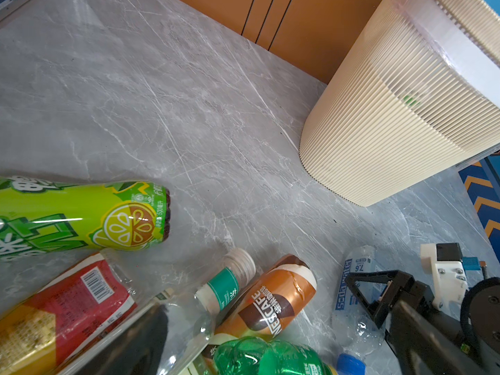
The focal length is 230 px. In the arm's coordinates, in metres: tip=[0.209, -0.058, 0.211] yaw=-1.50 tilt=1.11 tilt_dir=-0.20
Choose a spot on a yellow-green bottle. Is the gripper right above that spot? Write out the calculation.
Yellow-green bottle: pixel (56, 215)
Where the gripper would land: (199, 335)
Offset right in the picture ~ -0.129 m
Offset up in the picture ~ 0.078 m
Picture right, in the arm's axes = (cos(yaw), sin(yaw)) = (cos(-1.50), sin(-1.50)) = (0.071, -0.997)
Picture up, in the arm's axes = (-sin(yaw), cos(yaw)) = (0.997, 0.071)
Move = offset right * picture right + offset up * picture up = -0.129 * (0.071, -0.997) + 0.078 * (0.997, 0.071) = (0.069, 0.134) m
Goal = tip + move = (0.209, -0.058) + (0.069, 0.134) = (0.278, 0.076) m
Length of the move = sqrt(0.069**2 + 0.134**2) = 0.151 m
Lined up (within 0.02 m)? 0.151 >= 0.02, so no
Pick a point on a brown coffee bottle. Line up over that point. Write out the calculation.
Brown coffee bottle: pixel (272, 305)
Where the gripper would land: (199, 335)
Offset right in the picture ~ 0.070 m
Offset up in the picture ~ 0.025 m
Picture right, in the arm's axes = (cos(yaw), sin(yaw)) = (cos(-1.50), sin(-1.50)) = (0.071, -0.997)
Picture up, in the arm's axes = (-sin(yaw), cos(yaw)) = (0.997, 0.071)
Move = offset right * picture right + offset up * picture up = 0.070 * (0.071, -0.997) + 0.025 * (0.997, 0.071) = (0.030, -0.068) m
Goal = tip + move = (0.209, -0.058) + (0.030, -0.068) = (0.239, -0.126) m
Length of the move = sqrt(0.030**2 + (-0.068)**2) = 0.074 m
Lined up before moving (within 0.02 m)? 0.074 >= 0.02, so no
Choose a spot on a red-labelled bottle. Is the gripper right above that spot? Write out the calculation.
Red-labelled bottle: pixel (63, 305)
Where the gripper would land: (199, 335)
Offset right in the picture ~ -0.100 m
Offset up in the picture ~ 0.016 m
Picture right, in the arm's axes = (cos(yaw), sin(yaw)) = (cos(-1.50), sin(-1.50)) = (0.071, -0.997)
Picture up, in the arm's axes = (-sin(yaw), cos(yaw)) = (0.997, 0.071)
Move = offset right * picture right + offset up * picture up = -0.100 * (0.071, -0.997) + 0.016 * (0.997, 0.071) = (0.009, 0.101) m
Goal = tip + move = (0.209, -0.058) + (0.009, 0.101) = (0.218, 0.043) m
Length of the move = sqrt(0.009**2 + 0.101**2) = 0.101 m
Lined up (within 0.02 m)? 0.101 >= 0.02, so no
